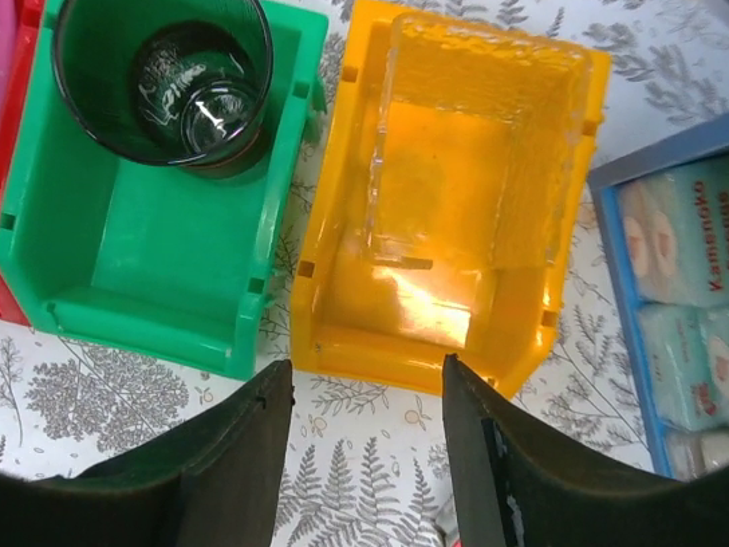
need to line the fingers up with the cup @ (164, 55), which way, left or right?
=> Left
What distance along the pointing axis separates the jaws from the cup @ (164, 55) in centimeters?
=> 16.2 centimeters
